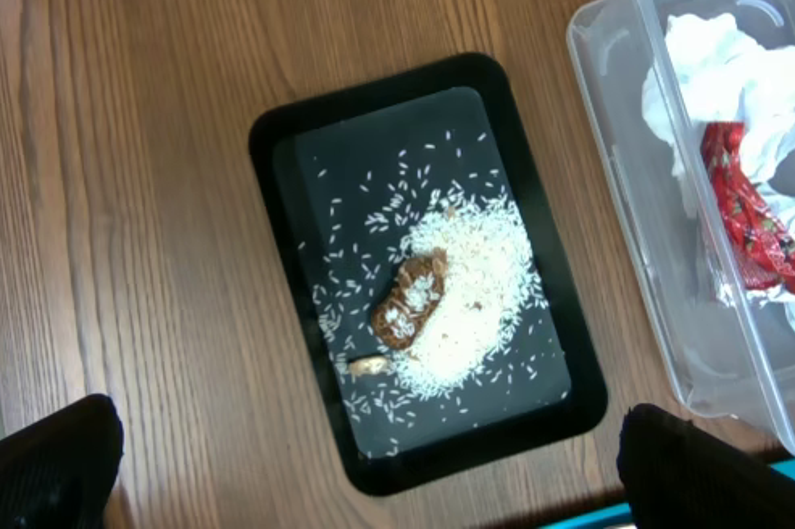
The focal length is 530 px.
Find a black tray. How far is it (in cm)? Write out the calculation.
Pixel: (336, 136)
Edges: (370, 84), (484, 462)
Size in pixels = sqrt((484 - 370)^2 + (462 - 84)^2) = 395 px
Real size: about 28.7 cm
Distance from the camera = focal length * real size / size in pixels = 530 * 28.7 / 395 = 38.5 cm
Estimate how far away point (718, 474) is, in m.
0.07
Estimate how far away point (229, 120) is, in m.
0.40
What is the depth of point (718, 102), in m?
0.38
